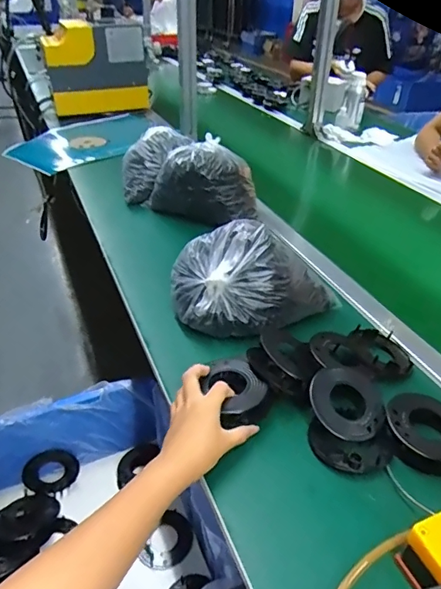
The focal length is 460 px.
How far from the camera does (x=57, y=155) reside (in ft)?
5.413

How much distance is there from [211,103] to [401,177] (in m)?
1.042

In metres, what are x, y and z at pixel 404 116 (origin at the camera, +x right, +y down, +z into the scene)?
(0.996, -0.958, 2.478)

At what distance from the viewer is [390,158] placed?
4.307ft

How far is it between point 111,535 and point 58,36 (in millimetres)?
1670

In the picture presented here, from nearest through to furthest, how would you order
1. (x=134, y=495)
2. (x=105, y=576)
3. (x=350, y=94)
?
(x=105, y=576) < (x=134, y=495) < (x=350, y=94)

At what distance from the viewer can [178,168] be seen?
915mm

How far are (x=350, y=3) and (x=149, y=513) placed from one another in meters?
2.252

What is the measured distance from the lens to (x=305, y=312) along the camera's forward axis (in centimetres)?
70.6

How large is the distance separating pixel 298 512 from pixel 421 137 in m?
1.286

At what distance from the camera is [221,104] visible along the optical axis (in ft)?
6.486

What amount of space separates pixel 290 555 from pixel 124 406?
44.1cm

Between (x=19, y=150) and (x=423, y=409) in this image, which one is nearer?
(x=423, y=409)

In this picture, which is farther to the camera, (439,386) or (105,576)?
(439,386)

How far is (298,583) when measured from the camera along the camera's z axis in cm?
46.1

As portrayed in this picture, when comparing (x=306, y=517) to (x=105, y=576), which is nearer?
(x=105, y=576)

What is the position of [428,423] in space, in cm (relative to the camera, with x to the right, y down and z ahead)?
(24.8, 15.3, 54.2)

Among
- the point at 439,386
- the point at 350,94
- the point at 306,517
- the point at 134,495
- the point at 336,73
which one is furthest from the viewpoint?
the point at 336,73

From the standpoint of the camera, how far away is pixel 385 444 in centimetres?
53.8

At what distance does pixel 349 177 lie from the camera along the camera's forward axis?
160.4 cm

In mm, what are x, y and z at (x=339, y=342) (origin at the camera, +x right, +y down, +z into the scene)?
(171, 68, 654)

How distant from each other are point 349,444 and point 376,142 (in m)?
1.180

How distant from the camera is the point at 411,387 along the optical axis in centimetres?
62.2
